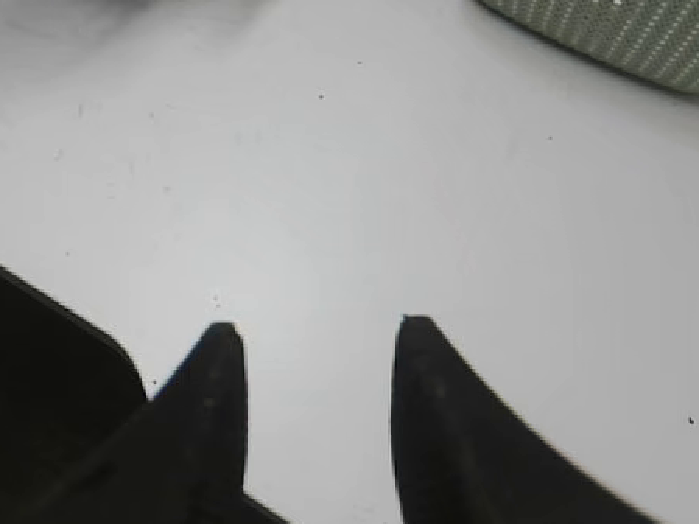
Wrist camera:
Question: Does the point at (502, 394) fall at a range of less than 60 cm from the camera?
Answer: Yes.

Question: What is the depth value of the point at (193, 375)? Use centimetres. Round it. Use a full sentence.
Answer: The range from the camera to the point at (193, 375) is 10 cm.

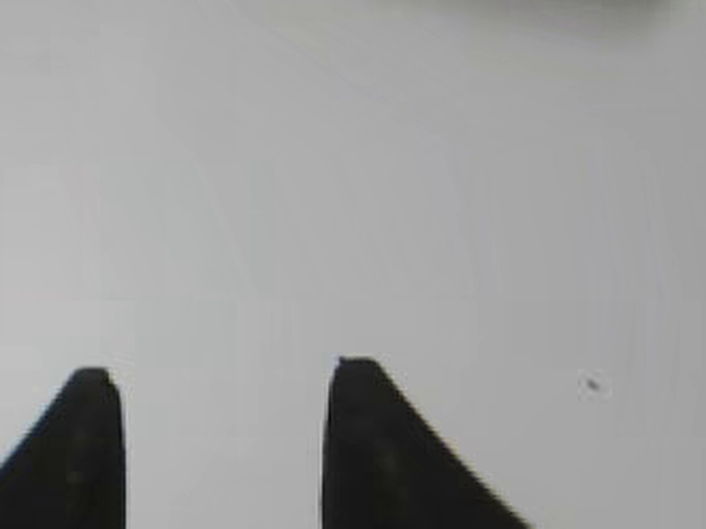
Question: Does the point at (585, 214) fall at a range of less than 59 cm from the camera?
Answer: Yes.

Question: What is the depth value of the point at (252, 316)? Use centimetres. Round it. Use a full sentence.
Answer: The range from the camera to the point at (252, 316) is 36 cm.

